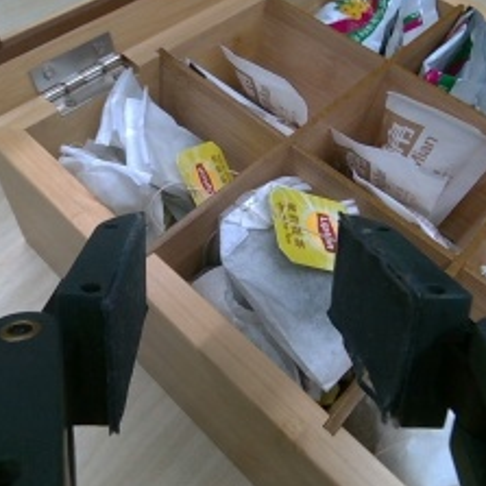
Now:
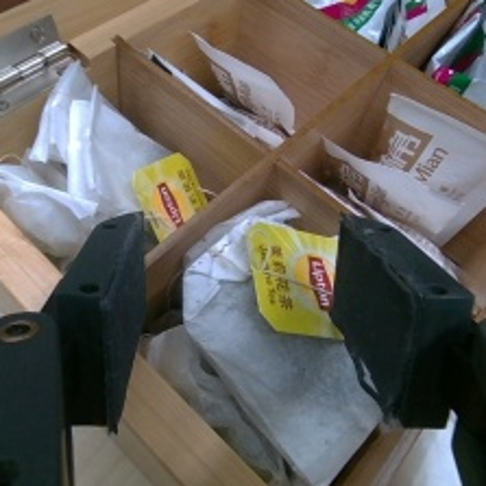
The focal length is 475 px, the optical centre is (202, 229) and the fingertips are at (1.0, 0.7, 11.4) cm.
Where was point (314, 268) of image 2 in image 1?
[322, 221]
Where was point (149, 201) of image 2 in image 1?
[189, 176]
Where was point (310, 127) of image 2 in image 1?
[318, 119]
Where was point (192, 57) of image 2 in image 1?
[222, 65]
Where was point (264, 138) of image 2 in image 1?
[281, 129]
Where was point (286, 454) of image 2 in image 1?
[301, 361]
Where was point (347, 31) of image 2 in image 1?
[352, 42]
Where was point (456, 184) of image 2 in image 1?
[446, 167]
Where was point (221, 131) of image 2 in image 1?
[246, 122]
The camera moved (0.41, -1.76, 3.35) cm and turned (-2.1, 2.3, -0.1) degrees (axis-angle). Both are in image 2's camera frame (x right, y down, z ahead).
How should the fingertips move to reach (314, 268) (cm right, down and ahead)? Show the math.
In image 1: (322, 221)
Lens distortion: small
Corrected for the turn = (322, 221) rotated by (2.1, -2.3, 0.1) degrees = (302, 204)
Shift in y = 204 - 268 = -64 px
Pixels from centre = 204 - 229 = -25 px
Depth = (focal length * move down - pixels from centre * move ahead) / shift = (475 * (-1.76) - (-25) * 3.35) / (-64) = (-836 - (-83.75)) / (-64) = -752.25 / (-64) = 11.8 cm
Right of the camera = (x - centre x) * depth / focal length = (314 - 202) * 11.8 / 475 = 2.8 cm
Down from the camera = (y - centre y) * depth / focal length = (268 - 229) * 11.8 / 475 = 1.0 cm
Offset = (right, down, depth) - fingertips = (2.8, 1.0, 11.8) - (1.0, 0.7, 11.4) = (1.8, 0.3, 0.4) cm
Between the fingers? yes
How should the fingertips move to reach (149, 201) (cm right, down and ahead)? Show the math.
In image 1: (189, 176)
Lens distortion: small
Corrected for the turn = (189, 176) rotated by (2.1, -2.3, 0.1) degrees = (170, 158)
Shift in y = 158 - 201 = -43 px
Pixels from centre = 158 - 229 = -71 px
Depth = (focal length * move down - pixels from centre * move ahead) / shift = (475 * (-1.76) - (-71) * 3.35) / (-43) = (-836 - (-237.85)) / (-43) = -598.15 / (-43) = 13.9 cm
Right of the camera = (x - centre x) * depth / focal length = (149 - 202) * 13.9 / 475 = -1.6 cm
Down from the camera = (y - centre y) * depth / focal length = (201 - 229) * 13.9 / 475 = -0.8 cm
Offset = (right, down, depth) - fingertips = (-1.6, -0.8, 13.9) - (1.0, 0.7, 11.4) = (-2.6, -1.5, 2.5) cm
Between the fingers? no
